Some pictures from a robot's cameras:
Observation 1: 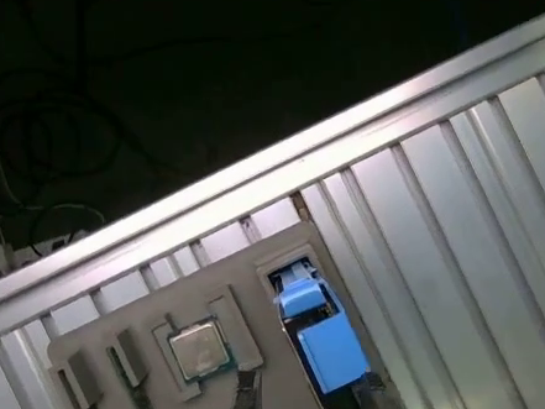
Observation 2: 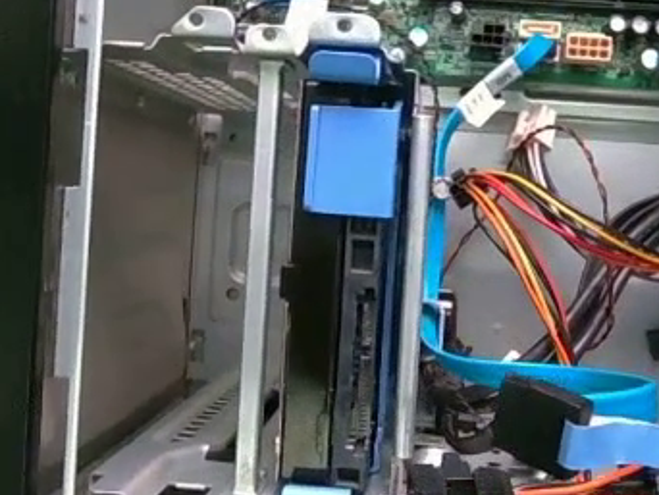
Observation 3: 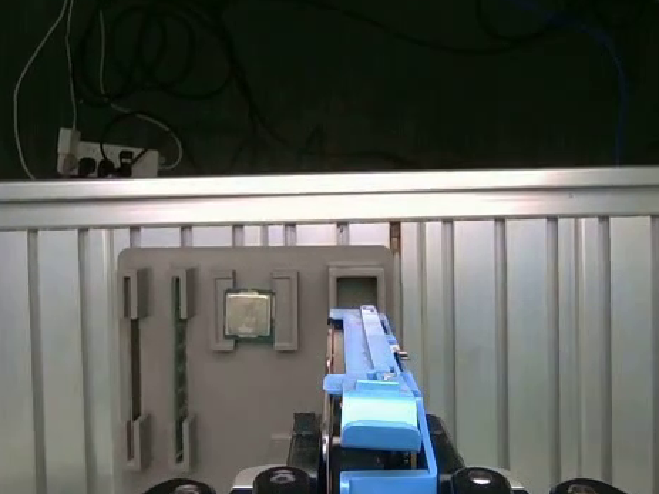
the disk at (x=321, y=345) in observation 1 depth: 192 mm.
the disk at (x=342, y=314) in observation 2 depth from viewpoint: 189 mm.
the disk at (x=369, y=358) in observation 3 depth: 175 mm.
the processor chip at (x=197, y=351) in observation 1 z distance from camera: 331 mm.
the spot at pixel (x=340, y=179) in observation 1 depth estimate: 352 mm.
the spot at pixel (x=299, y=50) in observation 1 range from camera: 1193 mm.
